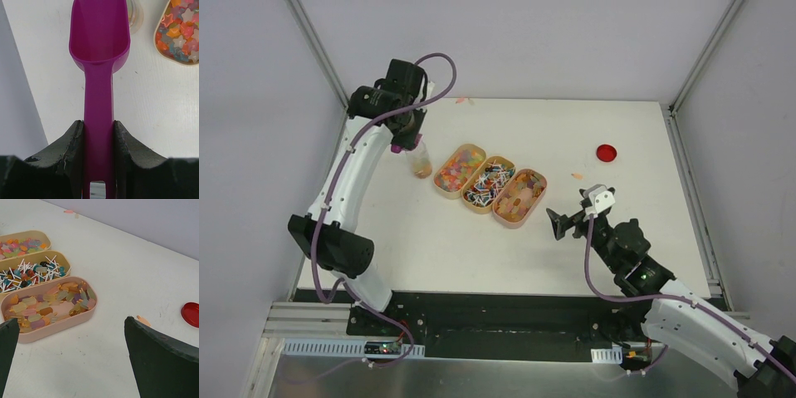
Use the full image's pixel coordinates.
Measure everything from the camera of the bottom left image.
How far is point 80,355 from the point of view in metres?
0.33

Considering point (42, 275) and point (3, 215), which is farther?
point (3, 215)

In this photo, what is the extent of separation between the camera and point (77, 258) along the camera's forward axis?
50.7cm

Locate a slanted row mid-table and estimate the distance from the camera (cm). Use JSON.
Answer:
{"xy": [40, 269], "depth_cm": 41.8}

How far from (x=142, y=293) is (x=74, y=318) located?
0.21m

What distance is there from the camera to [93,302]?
36.9 centimetres

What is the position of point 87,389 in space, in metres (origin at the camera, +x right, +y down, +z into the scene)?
(-0.021, 0.153, 0.296)

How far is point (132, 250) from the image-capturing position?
582mm

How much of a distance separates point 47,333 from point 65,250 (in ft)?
0.93

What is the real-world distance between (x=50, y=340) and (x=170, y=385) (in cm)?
28.4

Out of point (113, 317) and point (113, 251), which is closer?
point (113, 317)

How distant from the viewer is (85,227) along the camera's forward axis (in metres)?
0.62

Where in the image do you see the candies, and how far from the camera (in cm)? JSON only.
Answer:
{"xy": [48, 303], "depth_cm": 37.7}

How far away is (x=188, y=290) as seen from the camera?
509 millimetres

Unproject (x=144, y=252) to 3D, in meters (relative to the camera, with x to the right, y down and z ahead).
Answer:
(0.139, -0.144, 0.587)

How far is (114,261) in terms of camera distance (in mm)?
531

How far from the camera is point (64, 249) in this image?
524 millimetres

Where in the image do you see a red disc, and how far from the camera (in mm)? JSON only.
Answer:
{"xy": [196, 314], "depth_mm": 455}

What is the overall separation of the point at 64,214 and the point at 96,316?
45.1cm

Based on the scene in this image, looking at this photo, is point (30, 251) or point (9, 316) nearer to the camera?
point (9, 316)
